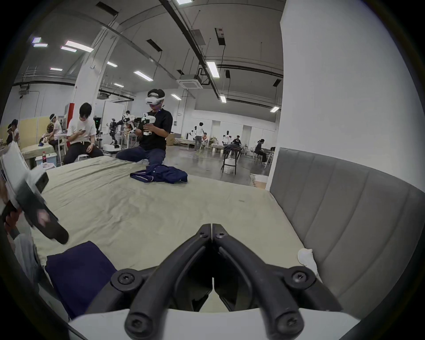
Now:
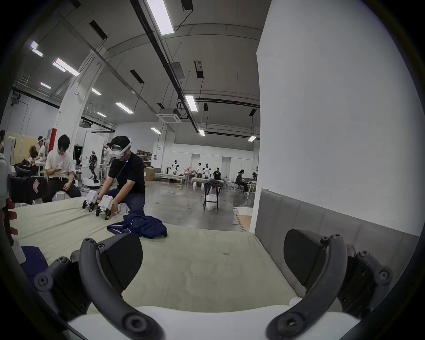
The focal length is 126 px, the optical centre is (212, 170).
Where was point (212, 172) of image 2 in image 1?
[232, 139]
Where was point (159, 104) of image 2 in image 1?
[178, 71]
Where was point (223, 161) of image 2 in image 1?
[244, 130]
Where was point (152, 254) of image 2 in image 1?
[172, 195]
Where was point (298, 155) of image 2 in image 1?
[316, 116]
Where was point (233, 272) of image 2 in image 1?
[247, 217]
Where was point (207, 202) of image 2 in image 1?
[225, 165]
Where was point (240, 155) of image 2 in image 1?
[262, 125]
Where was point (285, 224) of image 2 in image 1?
[299, 178]
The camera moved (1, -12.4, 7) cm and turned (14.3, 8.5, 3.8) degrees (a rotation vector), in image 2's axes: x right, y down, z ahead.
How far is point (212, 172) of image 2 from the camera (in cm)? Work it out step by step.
In image 1: (232, 139)
Lens distortion: small
Without the rotation = (232, 139) rotated by (-14.3, -8.5, -3.8) degrees = (212, 171)
Disparity in y = 171 - 172 = -1 px, too small to triangulate
Depth by eye ≈ 895.1 cm
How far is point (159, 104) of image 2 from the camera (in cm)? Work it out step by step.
In image 1: (178, 71)
Lens distortion: too large to triangulate
Depth by eye ≈ 757.3 cm
